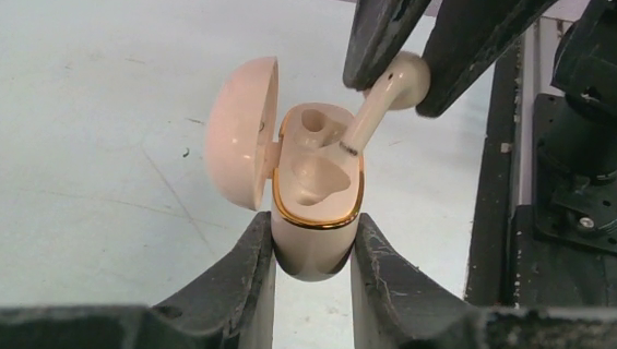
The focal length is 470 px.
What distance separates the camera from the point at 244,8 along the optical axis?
0.638 meters

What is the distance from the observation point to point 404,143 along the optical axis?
1.431 feet

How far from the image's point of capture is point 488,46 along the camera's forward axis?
101 mm

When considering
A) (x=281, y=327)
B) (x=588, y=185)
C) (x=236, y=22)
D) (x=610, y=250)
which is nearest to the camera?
(x=281, y=327)

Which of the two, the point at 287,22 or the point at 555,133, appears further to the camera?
the point at 287,22

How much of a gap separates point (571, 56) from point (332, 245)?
296 mm

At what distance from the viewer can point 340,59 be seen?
54.3cm

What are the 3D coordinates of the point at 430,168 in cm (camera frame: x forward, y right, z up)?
(41.2, 10.9, 0.6)

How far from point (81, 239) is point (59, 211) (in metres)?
0.038

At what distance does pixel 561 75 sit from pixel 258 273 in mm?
319

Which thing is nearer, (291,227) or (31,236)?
(291,227)

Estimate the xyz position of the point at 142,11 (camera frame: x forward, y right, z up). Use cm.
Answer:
(62.5, -21.9, 21.7)

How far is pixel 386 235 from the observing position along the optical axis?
1.172 ft

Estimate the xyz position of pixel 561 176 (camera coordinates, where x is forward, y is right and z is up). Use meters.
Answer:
(0.387, 0.214, -0.001)

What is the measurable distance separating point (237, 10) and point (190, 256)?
0.402 m

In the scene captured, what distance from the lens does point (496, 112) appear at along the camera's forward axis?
0.495 metres

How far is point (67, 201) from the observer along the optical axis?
14.92 inches

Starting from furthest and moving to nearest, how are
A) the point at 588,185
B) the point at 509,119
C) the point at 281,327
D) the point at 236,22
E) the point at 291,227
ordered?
the point at 236,22
the point at 509,119
the point at 588,185
the point at 281,327
the point at 291,227

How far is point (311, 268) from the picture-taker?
0.118 m

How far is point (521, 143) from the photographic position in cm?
43.2

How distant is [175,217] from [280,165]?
0.273 metres

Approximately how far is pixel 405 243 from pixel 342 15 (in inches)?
15.03

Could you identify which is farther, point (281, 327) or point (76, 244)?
point (76, 244)
